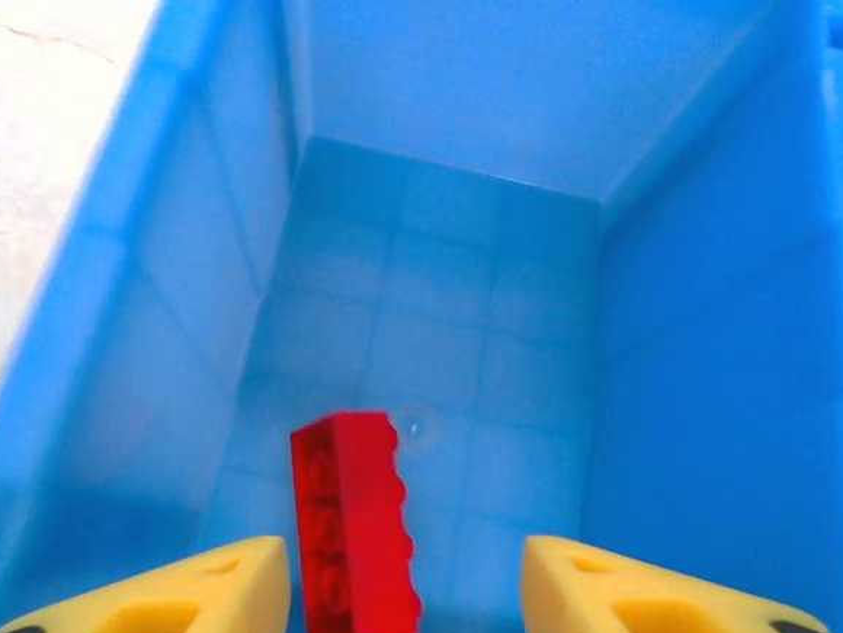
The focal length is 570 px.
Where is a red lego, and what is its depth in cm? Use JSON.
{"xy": [355, 531], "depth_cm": 14.3}
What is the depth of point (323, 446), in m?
0.153
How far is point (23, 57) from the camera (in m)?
0.229
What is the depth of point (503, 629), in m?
0.185
